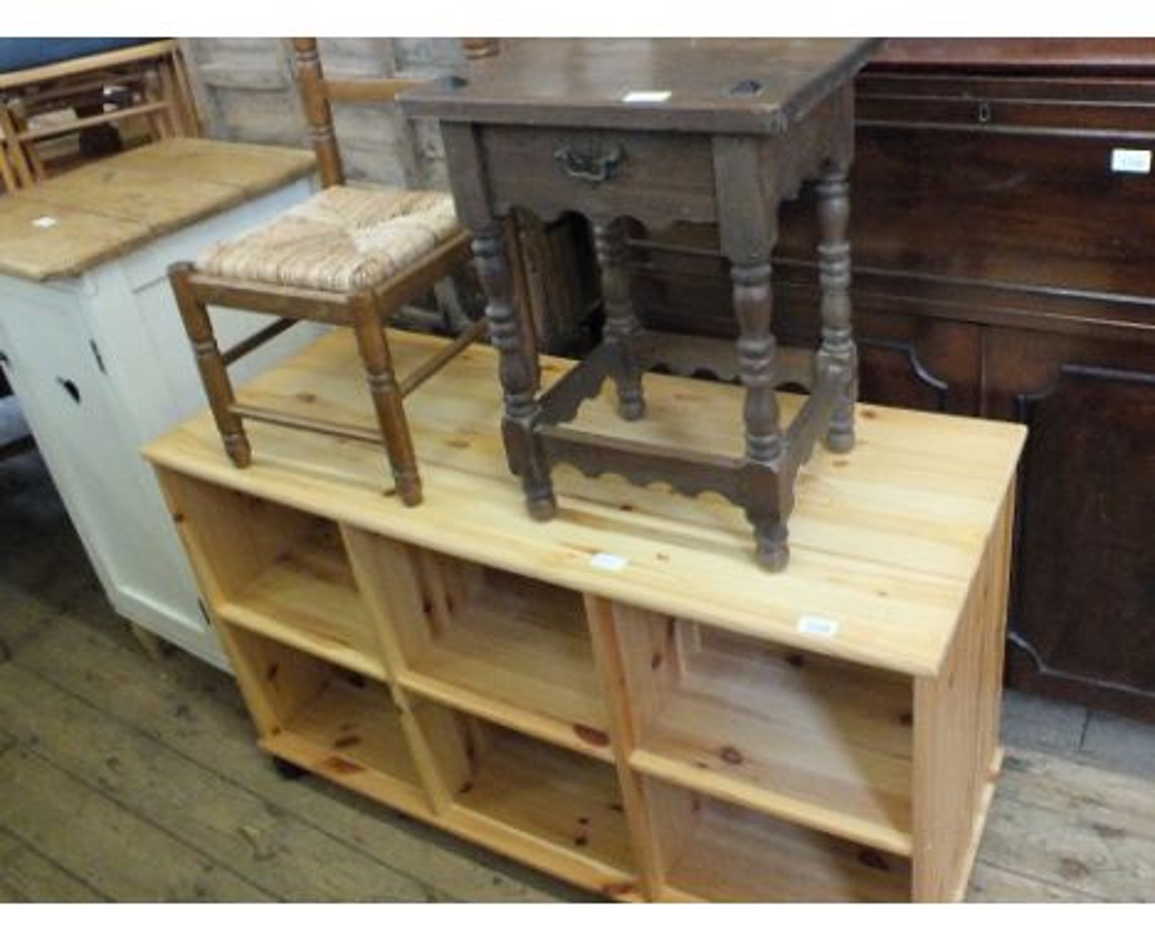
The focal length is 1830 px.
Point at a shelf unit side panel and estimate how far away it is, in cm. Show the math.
Location: (958, 734)
Opposite edges: (929, 897), (1008, 492)
Size in the image = √((1008 - 929)² + (897 - 492)²) = 413 px
True size ≈ 57.7 cm
Depth = focal length × true size / size in the image = 1830 × 57.7 / 413 = 255.7 cm
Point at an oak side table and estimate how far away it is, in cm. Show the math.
Location: (662, 178)
Opposite edges: (613, 45), (771, 569)
Size in the image = √((771 - 613)² + (569 - 45)²) = 547 px
True size ≈ 66.7 cm
Depth = focal length × true size / size in the image = 1830 × 66.7 / 547 = 223.1 cm
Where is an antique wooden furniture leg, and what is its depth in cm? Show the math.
Location: (753, 336)
Opposite edges: (734, 139), (773, 569)
Size in the image = √((773 - 734)² + (569 - 139)²) = 432 px
True size ≈ 51.9 cm
Depth = focal length × true size / size in the image = 1830 × 51.9 / 432 = 219.9 cm
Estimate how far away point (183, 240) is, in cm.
300.9
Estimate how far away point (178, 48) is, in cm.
330.9
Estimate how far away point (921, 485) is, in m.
2.50
